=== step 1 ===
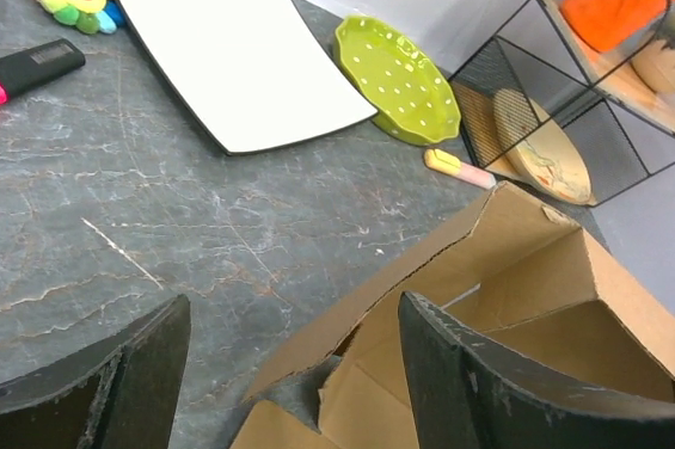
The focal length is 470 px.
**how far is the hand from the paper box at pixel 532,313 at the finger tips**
roughly 13.4 cm

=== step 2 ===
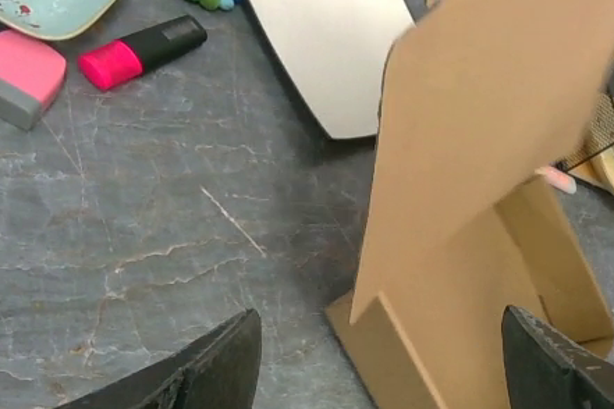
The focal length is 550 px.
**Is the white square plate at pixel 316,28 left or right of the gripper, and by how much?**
6.2 cm left

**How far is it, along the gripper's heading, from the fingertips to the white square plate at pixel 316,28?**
roughly 39.9 cm

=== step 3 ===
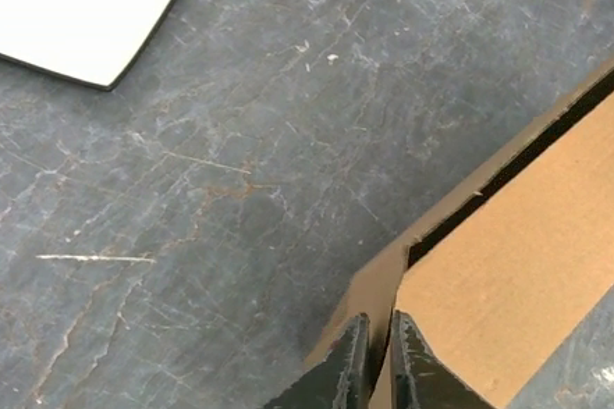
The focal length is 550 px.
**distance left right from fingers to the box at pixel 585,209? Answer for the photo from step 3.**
8.5 cm right

